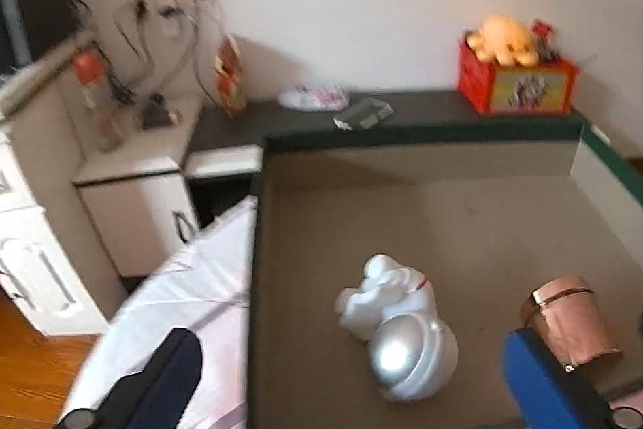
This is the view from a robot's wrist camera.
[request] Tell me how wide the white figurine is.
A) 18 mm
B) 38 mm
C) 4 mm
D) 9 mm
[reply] B
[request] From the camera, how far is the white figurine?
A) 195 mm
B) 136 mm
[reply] A
